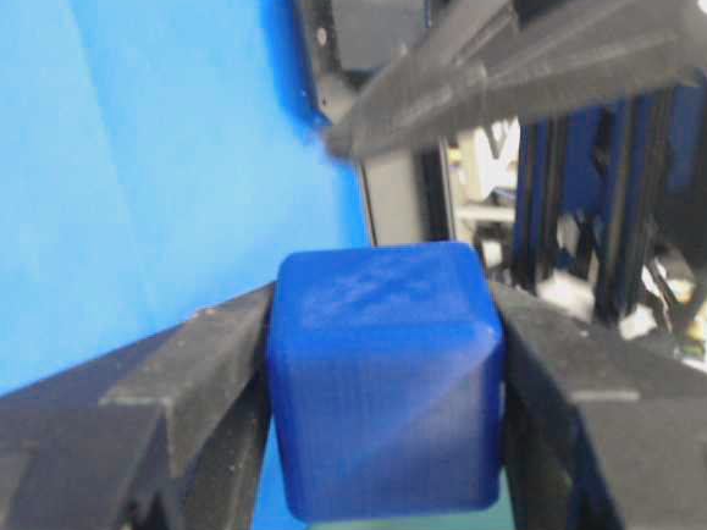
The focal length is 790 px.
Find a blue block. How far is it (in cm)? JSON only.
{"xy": [385, 379], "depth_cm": 12.3}
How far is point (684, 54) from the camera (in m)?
0.171
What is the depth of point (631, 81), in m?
0.168
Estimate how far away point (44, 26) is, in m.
0.358
